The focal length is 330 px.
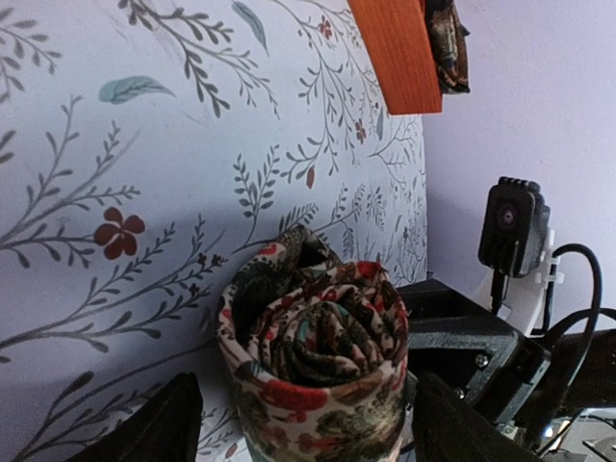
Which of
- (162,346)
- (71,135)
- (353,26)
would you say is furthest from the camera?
(353,26)

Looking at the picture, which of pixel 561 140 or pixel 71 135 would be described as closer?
pixel 71 135

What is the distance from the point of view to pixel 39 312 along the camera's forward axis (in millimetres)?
56

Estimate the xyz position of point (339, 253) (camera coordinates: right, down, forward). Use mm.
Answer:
(20, 16, 193)

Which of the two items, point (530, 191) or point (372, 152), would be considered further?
point (372, 152)

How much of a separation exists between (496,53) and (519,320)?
43.2 centimetres

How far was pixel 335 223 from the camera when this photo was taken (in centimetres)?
18.7

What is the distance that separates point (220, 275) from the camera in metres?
0.110

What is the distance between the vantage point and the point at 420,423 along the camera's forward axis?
8.3cm

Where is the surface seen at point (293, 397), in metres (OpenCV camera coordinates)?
(-0.003, 0.039, 0.068)

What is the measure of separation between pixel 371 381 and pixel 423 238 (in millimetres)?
420

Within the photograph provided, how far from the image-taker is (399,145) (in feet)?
1.038

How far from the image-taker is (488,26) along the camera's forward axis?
1.279ft

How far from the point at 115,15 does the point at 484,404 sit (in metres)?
0.233

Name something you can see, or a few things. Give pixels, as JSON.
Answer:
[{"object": "tie", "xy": [314, 355]}]

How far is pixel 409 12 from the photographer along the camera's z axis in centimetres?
18.9

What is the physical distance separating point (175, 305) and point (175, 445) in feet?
0.140

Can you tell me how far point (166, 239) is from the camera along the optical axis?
8.9cm
